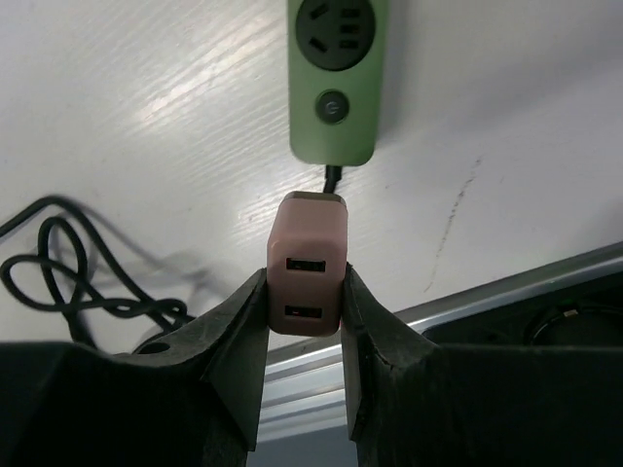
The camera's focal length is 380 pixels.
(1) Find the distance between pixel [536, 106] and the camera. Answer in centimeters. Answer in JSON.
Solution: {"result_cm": 20.2}
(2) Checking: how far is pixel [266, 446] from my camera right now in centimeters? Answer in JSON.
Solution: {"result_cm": 7.3}
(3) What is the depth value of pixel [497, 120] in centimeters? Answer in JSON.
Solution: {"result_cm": 20.8}
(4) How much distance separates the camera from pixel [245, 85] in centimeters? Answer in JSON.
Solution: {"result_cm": 22.4}
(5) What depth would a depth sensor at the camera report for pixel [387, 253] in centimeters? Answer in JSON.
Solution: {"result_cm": 26.0}
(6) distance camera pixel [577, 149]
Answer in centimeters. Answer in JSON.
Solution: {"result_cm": 20.8}
